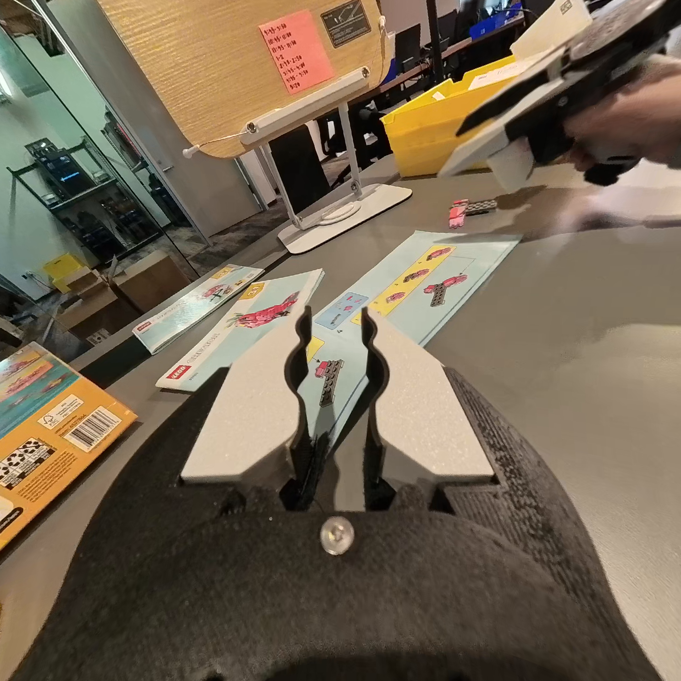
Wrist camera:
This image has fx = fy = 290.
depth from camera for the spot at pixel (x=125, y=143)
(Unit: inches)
174.8 in

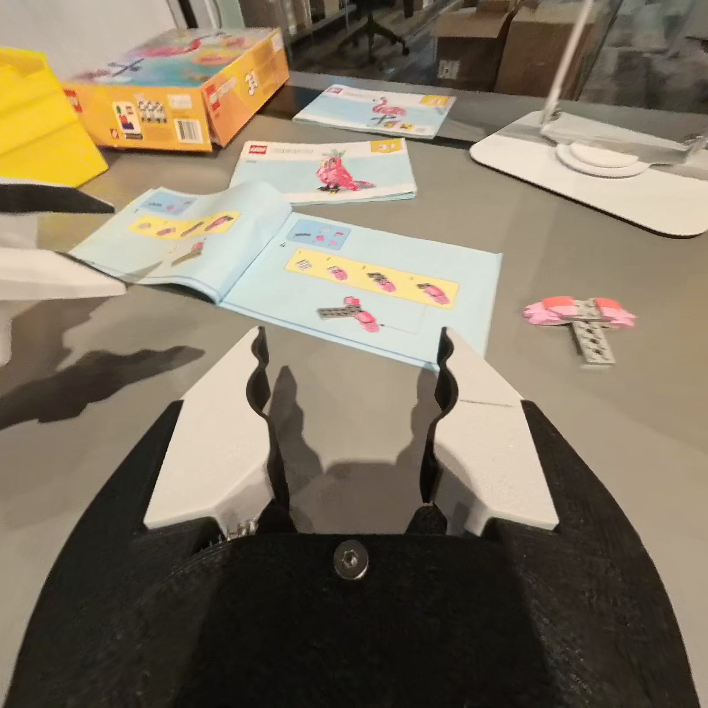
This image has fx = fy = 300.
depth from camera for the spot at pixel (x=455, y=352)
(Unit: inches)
4.4 in

